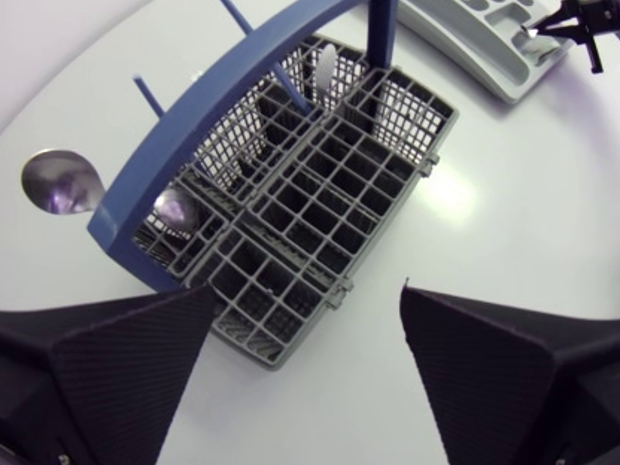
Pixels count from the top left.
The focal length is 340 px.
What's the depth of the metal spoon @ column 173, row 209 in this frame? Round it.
18 centimetres

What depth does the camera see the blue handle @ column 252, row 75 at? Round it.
11 centimetres

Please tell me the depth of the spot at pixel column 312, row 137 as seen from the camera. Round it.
21 centimetres

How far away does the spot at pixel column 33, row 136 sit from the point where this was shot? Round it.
38 centimetres

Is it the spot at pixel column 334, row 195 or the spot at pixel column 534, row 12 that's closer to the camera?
The spot at pixel column 334, row 195

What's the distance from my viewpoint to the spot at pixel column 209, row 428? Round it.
27 centimetres

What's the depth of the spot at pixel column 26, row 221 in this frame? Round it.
34 centimetres

